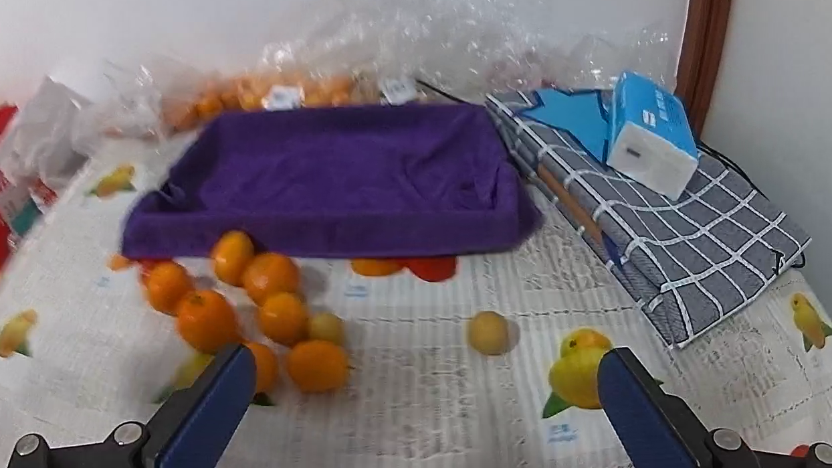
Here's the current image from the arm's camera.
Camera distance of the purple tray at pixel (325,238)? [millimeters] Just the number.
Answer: 311
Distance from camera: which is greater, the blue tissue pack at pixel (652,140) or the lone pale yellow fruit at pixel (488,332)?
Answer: blue tissue pack
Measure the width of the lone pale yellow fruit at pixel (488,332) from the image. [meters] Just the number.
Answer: 0.027
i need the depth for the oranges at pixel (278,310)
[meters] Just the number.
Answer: 0.246
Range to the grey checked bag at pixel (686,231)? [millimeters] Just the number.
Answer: 324
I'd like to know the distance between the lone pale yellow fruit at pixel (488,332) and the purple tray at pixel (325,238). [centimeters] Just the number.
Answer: 14.3
